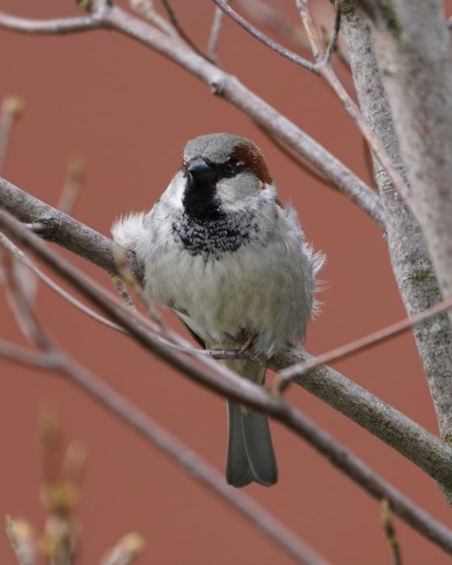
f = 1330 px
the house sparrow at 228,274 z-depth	19.8 inches.
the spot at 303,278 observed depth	20.6 inches.
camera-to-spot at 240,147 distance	20.8 inches.
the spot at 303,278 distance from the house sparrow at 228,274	1.4 inches.
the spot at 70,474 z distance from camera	11.5 inches.
